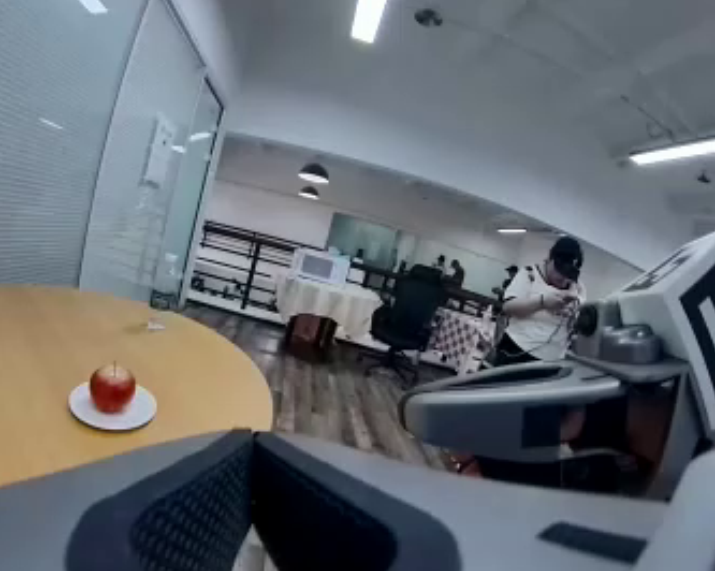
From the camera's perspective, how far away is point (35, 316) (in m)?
0.56

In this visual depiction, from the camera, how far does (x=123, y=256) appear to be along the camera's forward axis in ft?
5.58

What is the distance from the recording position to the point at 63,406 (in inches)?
14.38

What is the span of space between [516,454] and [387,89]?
13.156 ft

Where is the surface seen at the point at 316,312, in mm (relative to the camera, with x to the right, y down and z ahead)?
(-330, 224, 2691)

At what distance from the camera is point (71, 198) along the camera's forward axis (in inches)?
41.44

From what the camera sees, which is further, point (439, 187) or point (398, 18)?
point (439, 187)

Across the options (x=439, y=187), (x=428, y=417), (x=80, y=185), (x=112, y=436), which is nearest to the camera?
(x=428, y=417)

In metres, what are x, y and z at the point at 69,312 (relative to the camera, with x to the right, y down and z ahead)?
(-0.785, 0.083, 0.663)

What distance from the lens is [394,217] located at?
16.979ft

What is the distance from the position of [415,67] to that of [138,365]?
4.09m

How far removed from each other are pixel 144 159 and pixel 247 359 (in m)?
1.64

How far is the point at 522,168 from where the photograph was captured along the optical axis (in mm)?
3942

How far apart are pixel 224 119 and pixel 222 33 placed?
982mm

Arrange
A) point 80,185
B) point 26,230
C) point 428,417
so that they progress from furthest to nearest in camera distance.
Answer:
1. point 80,185
2. point 26,230
3. point 428,417

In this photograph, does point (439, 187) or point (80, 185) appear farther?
point (439, 187)

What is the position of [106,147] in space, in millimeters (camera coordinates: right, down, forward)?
(-1210, -722, 1211)

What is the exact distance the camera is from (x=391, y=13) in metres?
2.83

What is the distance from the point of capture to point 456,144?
371.4 centimetres

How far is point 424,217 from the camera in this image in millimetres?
5277

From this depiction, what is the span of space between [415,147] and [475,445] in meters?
3.88

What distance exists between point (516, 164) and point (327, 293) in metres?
2.96

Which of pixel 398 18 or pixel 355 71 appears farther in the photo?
pixel 355 71
